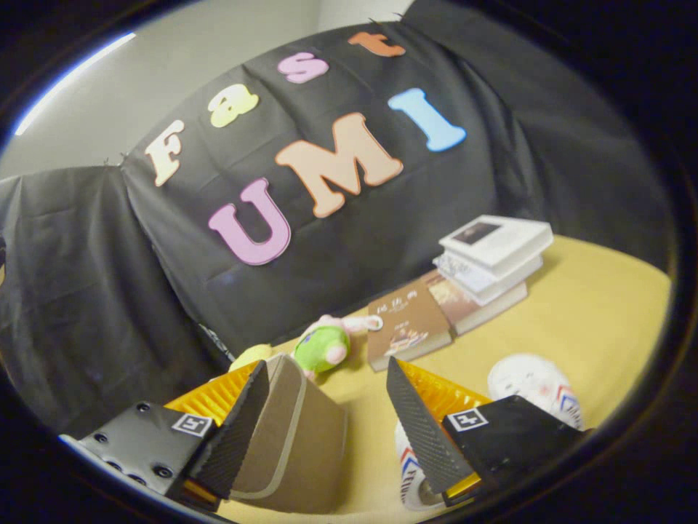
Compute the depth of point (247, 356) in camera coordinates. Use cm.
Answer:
54.4 cm or so.
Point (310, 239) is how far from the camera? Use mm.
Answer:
Roughly 864 mm from the viewpoint.
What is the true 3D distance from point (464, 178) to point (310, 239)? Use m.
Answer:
0.618 m or so.
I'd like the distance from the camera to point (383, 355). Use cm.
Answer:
Roughly 40.9 cm.
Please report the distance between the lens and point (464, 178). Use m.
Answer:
0.730 m, roughly.
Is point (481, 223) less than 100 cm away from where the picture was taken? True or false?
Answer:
true
